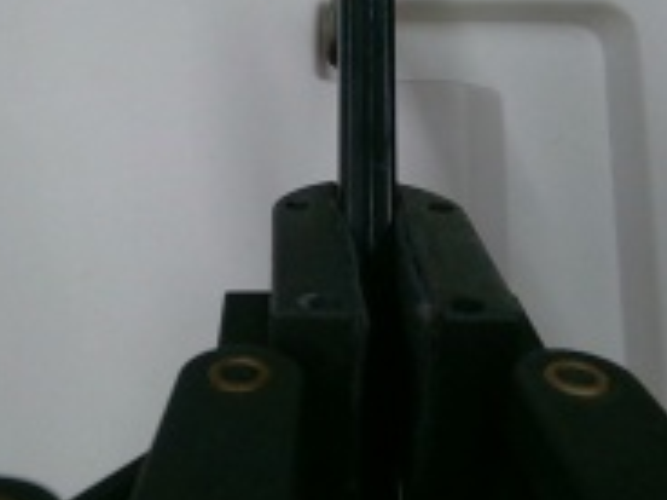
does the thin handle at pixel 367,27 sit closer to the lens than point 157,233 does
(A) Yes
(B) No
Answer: (A) Yes
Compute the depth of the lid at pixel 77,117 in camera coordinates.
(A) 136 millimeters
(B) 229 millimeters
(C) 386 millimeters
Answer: (A) 136 millimeters
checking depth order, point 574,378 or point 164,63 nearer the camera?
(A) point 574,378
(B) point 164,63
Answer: (A) point 574,378
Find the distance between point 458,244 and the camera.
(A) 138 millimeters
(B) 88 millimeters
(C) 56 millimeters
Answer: (B) 88 millimeters
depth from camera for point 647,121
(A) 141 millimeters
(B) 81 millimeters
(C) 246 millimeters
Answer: (A) 141 millimeters
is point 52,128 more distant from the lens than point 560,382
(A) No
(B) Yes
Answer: (B) Yes
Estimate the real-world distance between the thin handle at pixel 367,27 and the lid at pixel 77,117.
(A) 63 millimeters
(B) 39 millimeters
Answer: (A) 63 millimeters
